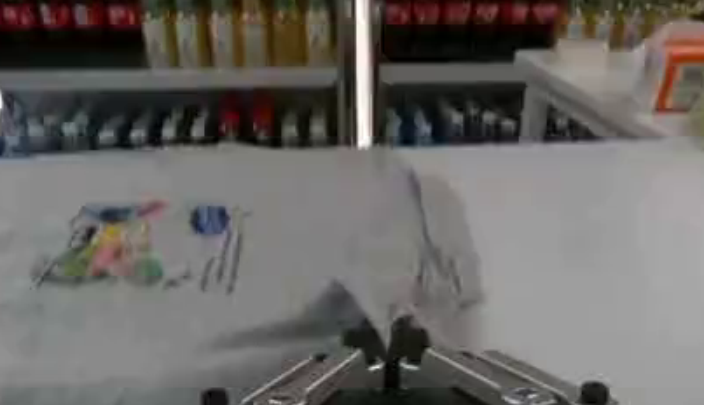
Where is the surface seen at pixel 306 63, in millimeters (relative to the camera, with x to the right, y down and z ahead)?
(-105, -324, 1366)

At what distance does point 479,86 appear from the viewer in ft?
5.254

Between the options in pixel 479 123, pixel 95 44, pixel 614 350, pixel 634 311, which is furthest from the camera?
pixel 479 123

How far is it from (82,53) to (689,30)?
47.93 inches

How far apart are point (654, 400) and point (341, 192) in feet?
1.049

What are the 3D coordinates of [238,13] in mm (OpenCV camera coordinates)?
(-256, -427, 1324)

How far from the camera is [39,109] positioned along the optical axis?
60.68 inches

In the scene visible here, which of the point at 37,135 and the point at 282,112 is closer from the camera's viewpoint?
the point at 37,135

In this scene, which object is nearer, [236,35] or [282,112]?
[236,35]

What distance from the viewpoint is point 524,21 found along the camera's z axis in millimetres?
1374

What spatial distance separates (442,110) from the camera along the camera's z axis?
4.899ft

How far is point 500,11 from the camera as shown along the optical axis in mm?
1355

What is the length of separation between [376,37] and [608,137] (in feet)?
1.792

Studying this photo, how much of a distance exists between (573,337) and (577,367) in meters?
0.029

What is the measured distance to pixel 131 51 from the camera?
4.428 ft

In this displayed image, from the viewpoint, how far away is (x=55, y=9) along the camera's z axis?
1270mm

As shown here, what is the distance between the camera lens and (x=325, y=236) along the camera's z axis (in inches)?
18.49

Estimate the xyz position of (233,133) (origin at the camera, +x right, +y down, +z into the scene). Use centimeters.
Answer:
(-28.3, -16.4, 139.8)

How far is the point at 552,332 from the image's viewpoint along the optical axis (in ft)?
1.172

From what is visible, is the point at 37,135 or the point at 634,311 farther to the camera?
the point at 37,135

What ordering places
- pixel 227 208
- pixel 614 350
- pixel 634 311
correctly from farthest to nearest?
pixel 227 208 > pixel 634 311 > pixel 614 350

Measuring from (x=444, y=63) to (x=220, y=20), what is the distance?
0.522 metres

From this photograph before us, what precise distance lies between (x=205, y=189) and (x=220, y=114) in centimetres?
94.4
